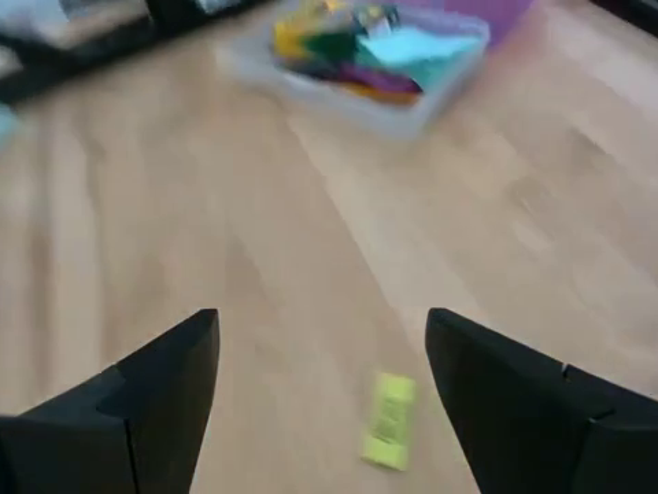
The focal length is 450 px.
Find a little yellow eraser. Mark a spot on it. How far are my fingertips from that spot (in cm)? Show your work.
Where the fingertips would meet: at (321, 325), depth ≈ 10.9 cm
Little yellow eraser: at (384, 448), depth ≈ 23.4 cm
Forward = object depth - fingertip depth = 23.4 - 10.9 = 12.5 cm
Right of the fingertips ≈ 4.5 cm
Down from the fingertips ≈ 8.6 cm
Straight-line distance = √(forward² + right² + down²) = √(12.5² + 4.5² + 8.6²) = 15.8 cm
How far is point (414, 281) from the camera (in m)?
0.290
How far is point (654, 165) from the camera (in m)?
0.296
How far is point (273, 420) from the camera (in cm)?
26.1
